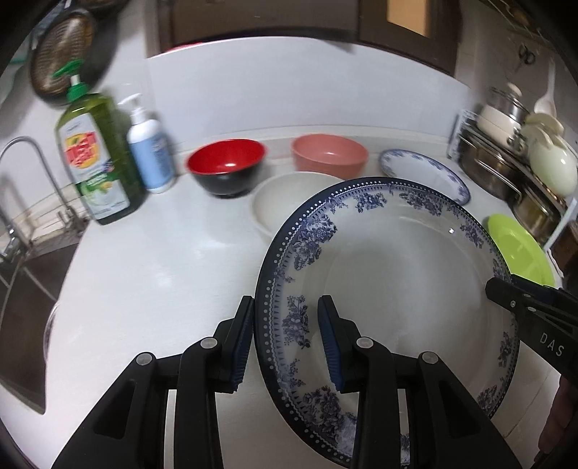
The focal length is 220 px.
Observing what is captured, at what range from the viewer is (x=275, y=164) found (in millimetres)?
380

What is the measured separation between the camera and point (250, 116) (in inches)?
13.29

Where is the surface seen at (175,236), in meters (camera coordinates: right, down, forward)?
(-0.143, -0.010, 0.261)

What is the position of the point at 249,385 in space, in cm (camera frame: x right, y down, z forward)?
(-3.0, 11.3, 15.1)

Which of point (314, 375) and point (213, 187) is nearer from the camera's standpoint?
point (314, 375)

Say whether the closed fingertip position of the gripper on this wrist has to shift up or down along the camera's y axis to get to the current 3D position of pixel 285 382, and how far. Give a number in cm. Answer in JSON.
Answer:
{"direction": "down", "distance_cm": 2.9}

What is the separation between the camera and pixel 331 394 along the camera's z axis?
0.088 m

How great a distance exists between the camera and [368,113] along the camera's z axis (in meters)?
0.371

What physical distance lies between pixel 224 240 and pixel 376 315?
19.2 cm

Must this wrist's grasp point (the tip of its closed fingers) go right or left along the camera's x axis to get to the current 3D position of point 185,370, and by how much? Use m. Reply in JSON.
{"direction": "left", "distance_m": 0.034}

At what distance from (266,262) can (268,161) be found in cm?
31.2

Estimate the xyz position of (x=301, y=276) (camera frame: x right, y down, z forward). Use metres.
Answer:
(0.008, 0.018, 0.122)

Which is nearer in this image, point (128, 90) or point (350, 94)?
point (128, 90)

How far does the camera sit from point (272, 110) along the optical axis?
0.338 metres

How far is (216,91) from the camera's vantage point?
0.946 ft

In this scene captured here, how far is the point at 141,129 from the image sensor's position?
0.243 m

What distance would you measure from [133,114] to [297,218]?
1.006ft

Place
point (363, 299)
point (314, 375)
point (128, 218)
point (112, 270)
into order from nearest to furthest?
point (314, 375)
point (363, 299)
point (112, 270)
point (128, 218)

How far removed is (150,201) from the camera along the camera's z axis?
1.032 ft

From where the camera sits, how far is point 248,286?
0.703 feet

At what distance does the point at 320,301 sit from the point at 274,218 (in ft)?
0.527

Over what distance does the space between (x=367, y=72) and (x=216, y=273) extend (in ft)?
1.402

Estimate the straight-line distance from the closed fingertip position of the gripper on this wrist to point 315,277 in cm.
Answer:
2.4

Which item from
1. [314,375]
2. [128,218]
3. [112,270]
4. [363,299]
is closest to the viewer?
[314,375]

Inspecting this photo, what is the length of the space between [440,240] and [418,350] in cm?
9.1

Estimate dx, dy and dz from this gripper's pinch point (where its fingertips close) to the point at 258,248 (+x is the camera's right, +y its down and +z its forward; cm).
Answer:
(-3.1, -3.0, 11.7)
